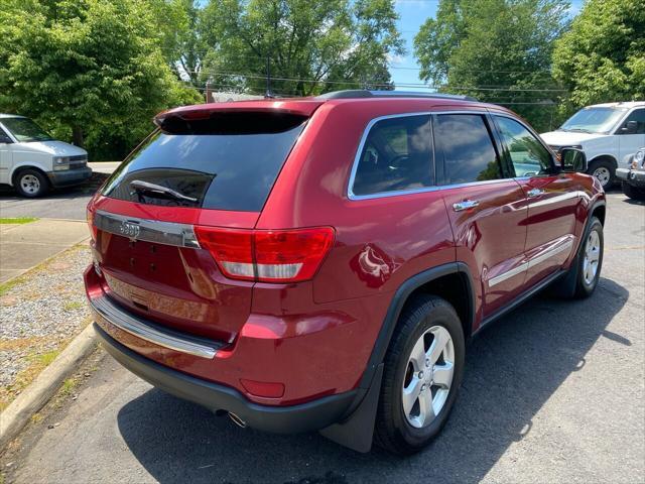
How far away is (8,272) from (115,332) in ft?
12.0

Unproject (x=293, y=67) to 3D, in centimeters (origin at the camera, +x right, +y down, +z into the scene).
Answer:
(-238, -1446, 4022)

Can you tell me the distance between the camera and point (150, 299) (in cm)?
236

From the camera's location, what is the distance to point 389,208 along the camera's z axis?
2.31 metres

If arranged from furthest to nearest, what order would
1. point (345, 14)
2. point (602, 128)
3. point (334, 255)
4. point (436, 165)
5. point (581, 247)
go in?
point (345, 14)
point (602, 128)
point (581, 247)
point (436, 165)
point (334, 255)

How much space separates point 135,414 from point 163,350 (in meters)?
1.03

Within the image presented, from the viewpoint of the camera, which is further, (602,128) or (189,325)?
(602,128)

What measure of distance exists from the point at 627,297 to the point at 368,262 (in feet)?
13.3

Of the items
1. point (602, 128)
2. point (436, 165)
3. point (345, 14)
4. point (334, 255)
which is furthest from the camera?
point (345, 14)

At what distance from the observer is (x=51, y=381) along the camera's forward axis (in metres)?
3.20

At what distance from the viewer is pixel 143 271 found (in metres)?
2.35

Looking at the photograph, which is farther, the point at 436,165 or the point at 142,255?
the point at 436,165

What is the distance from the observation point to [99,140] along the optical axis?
31203mm

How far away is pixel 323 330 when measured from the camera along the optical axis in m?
2.01

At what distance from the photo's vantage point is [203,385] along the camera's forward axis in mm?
2100

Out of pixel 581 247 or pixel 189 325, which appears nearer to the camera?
pixel 189 325

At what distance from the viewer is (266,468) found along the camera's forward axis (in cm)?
251

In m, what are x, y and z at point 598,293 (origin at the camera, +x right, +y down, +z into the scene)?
(2.88, 0.54, 5.08)

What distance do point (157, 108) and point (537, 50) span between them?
3762 centimetres

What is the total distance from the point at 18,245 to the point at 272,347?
5994 mm

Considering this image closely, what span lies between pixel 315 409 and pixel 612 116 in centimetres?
1214

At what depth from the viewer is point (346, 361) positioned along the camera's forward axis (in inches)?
83.0

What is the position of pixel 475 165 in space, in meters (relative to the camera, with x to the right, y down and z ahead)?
(0.98, -0.49, 3.13)
